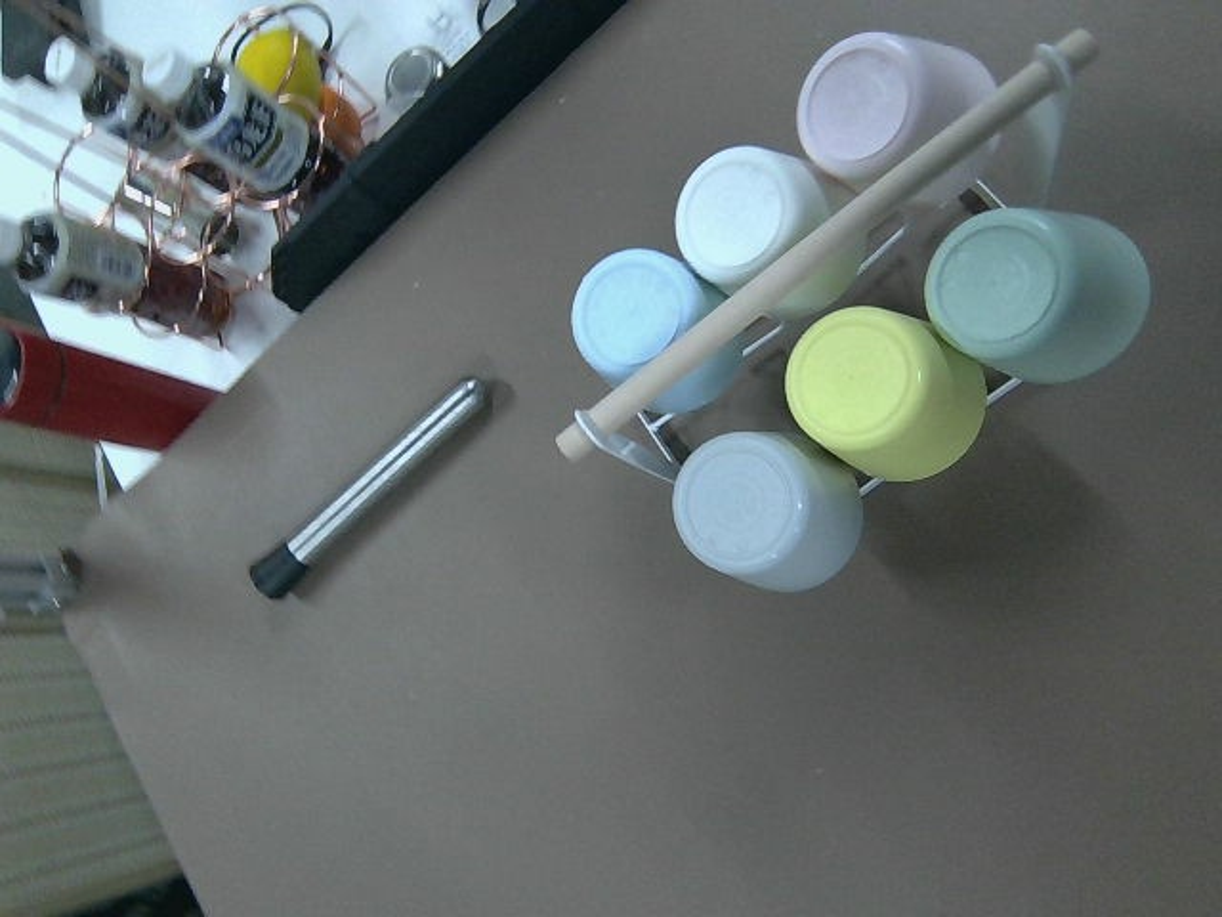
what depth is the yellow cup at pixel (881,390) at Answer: 13.4 inches
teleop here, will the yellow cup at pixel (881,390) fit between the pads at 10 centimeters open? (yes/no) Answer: yes
